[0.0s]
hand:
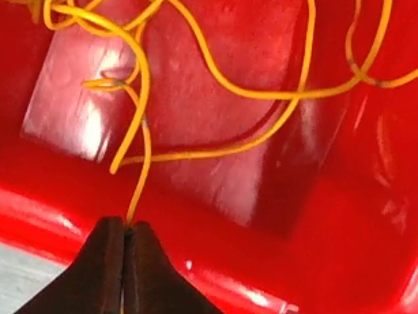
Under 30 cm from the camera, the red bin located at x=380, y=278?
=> yes
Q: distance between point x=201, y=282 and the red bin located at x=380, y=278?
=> They're about 4.7 cm apart.
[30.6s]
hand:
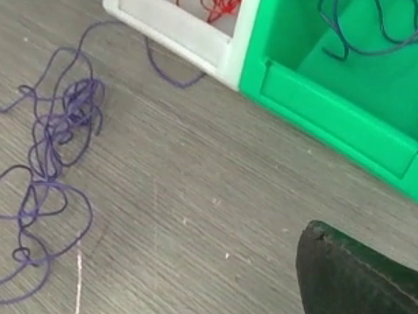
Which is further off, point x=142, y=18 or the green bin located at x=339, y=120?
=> Point x=142, y=18 is more distant.
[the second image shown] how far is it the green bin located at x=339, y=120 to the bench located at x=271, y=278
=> Roughly 9.6 cm.
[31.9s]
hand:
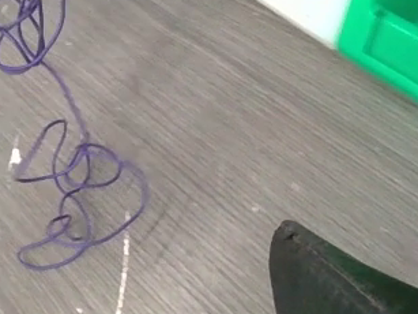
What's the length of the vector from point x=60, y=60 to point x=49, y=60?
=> Roughly 0.9 cm in a straight line.
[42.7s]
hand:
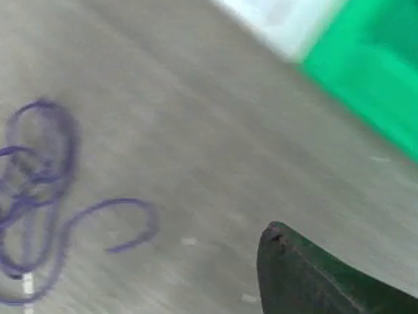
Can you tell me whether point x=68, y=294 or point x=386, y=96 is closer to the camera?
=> The nearer one is point x=386, y=96.
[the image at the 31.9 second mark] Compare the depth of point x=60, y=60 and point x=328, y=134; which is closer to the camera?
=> Point x=328, y=134 is nearer.
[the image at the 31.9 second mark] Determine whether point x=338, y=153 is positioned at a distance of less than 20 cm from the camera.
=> no
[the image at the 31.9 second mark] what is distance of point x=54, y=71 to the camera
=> Maybe 38.2 cm.
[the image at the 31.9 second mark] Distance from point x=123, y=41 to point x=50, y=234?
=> About 12.7 cm.
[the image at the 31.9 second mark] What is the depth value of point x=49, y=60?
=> 38.7 cm.
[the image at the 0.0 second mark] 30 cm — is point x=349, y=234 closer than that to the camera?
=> yes
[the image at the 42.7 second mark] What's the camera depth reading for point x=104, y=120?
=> Around 26.1 cm.
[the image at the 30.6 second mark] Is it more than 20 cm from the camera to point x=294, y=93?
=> yes
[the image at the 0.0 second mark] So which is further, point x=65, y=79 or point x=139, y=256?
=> That's point x=65, y=79.
